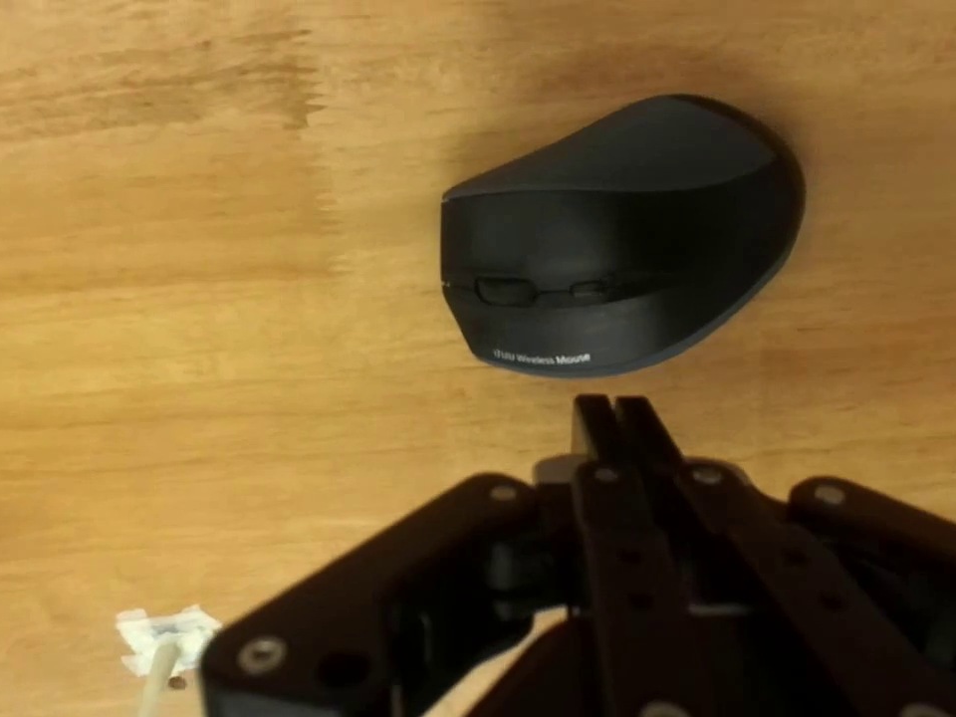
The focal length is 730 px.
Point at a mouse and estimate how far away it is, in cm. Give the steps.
Position in the image: (619, 237)
Edge pixels: (456, 321), (797, 162)
Size in pixels = √((797 − 456)² + (321 − 162)²) = 376 px
Physical size ≈ 10.1 cm
Depth = focal length × physical size ÷ size in pixels = 730 × 10.1 ÷ 376 = 19.6 cm
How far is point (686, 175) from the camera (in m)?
0.182
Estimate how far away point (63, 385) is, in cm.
24.9
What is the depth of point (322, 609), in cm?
9.3
